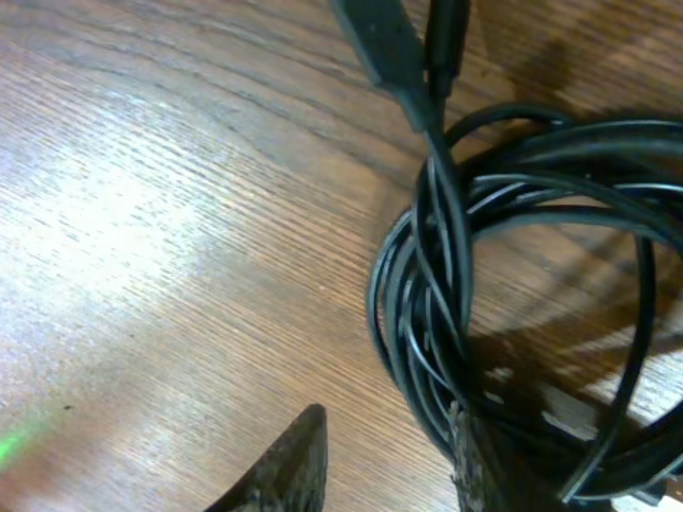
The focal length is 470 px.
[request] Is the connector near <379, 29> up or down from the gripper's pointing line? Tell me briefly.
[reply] Shift up.
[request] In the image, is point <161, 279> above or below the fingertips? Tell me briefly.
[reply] In the image, point <161, 279> is above the fingertips.
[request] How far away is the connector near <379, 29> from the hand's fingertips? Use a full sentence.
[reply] Measured from the fingertips, the connector near <379, 29> is 8.1 cm away.
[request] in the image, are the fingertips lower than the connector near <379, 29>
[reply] Yes.
